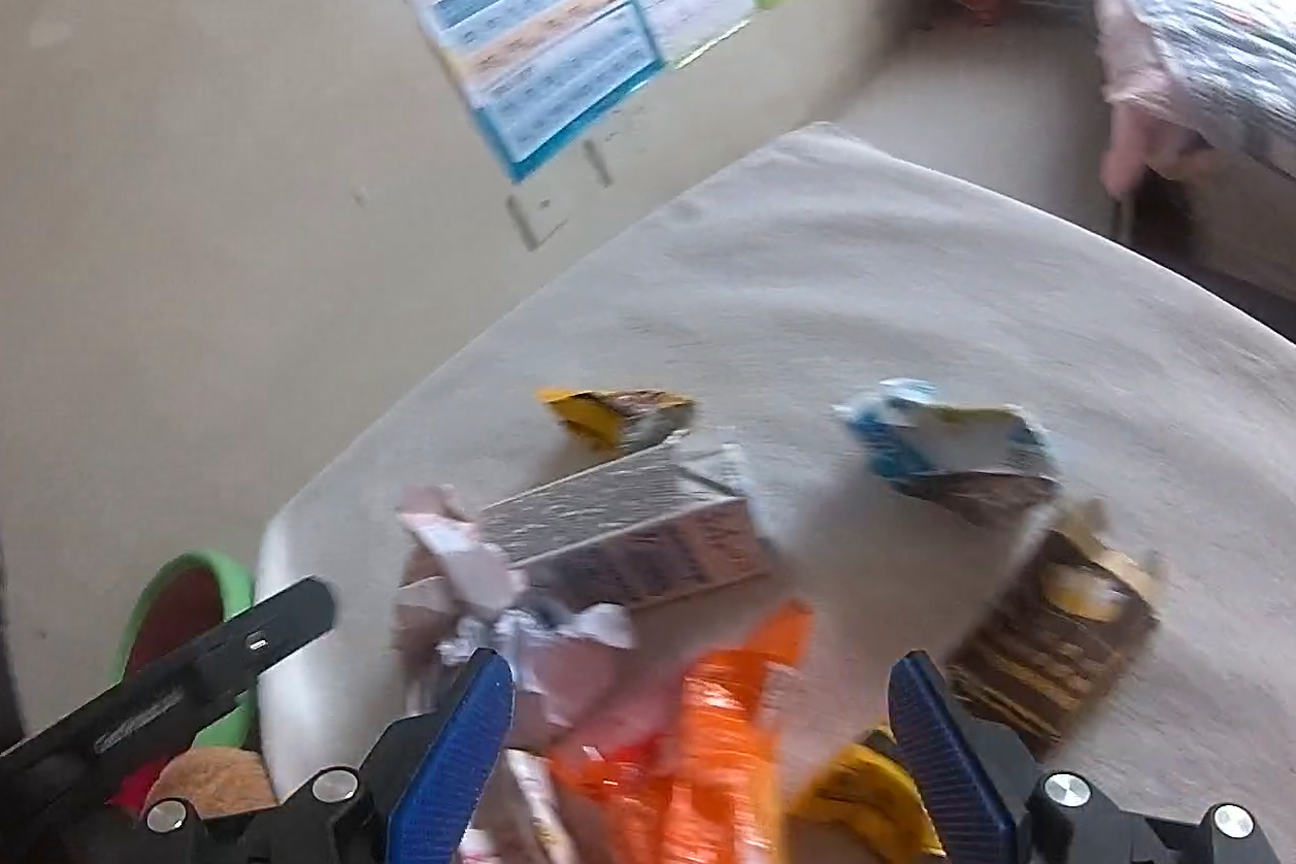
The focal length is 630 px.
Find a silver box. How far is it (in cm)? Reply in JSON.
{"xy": [625, 519], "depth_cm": 22.6}
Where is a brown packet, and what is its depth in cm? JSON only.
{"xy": [1059, 630], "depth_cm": 17.8}
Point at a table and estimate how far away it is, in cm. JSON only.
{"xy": [1059, 300], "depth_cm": 28.3}
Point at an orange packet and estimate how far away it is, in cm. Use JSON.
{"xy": [708, 796], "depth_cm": 16.2}
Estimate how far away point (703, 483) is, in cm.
22.4
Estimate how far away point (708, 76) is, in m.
0.982
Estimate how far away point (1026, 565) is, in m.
0.197
